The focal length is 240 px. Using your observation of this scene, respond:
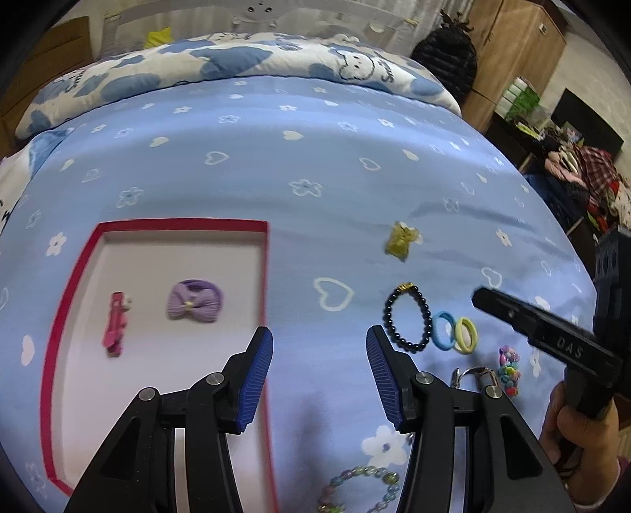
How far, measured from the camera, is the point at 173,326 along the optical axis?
178mm

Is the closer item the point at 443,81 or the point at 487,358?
the point at 487,358

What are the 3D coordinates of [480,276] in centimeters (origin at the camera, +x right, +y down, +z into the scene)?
(22.7, 0.9, 28.7)

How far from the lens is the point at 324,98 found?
55.4 centimetres

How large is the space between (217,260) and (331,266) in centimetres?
11.5

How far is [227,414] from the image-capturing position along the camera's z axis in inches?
2.51

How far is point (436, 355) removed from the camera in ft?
0.685

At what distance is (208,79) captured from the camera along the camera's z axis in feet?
1.744

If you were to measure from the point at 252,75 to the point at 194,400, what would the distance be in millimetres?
875

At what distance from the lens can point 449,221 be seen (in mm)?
341

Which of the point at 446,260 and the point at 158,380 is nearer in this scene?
the point at 158,380

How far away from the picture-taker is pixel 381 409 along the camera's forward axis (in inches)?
6.75

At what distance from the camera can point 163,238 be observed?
8.73 inches

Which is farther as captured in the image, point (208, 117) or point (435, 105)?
point (435, 105)

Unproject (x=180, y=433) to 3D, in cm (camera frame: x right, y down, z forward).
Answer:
(-10.5, 12.4, 13.1)

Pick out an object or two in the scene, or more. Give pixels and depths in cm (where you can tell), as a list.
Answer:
- purple bow hair tie (193, 302)
- folded quilt (245, 63)
- red-rimmed tray (266, 276): 22.1 cm
- pastel bead bracelet (363, 485)
- black bead bracelet (408, 322)
- gold clip (400, 241): 26.9 cm

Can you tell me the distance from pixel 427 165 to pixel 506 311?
1.298ft

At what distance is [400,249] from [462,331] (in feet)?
0.394
